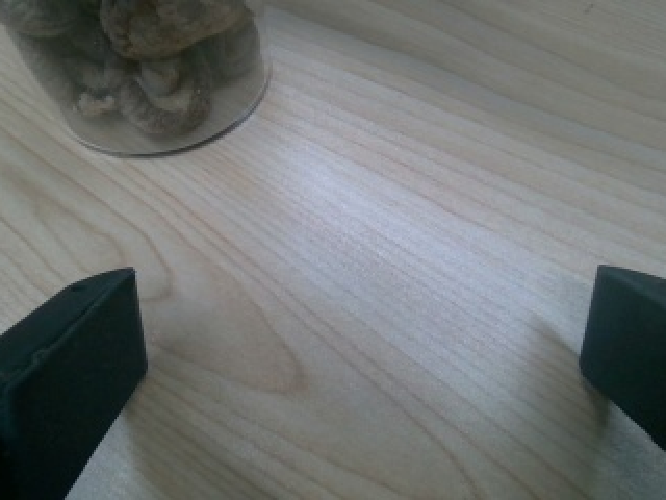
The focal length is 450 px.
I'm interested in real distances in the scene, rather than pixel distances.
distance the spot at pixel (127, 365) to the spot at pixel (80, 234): 4 cm
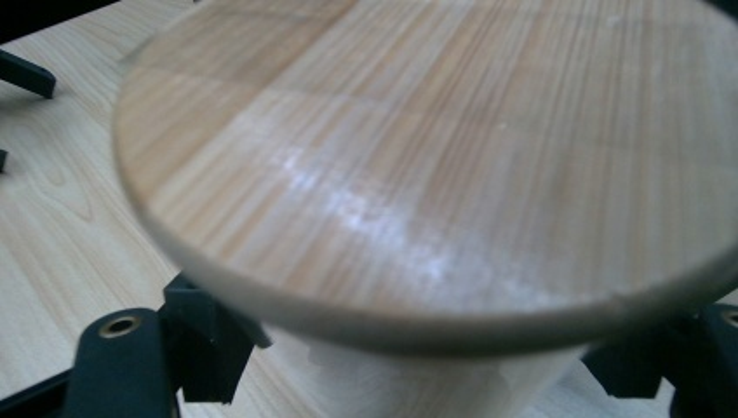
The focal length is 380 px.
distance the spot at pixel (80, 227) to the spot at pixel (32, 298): 6 cm
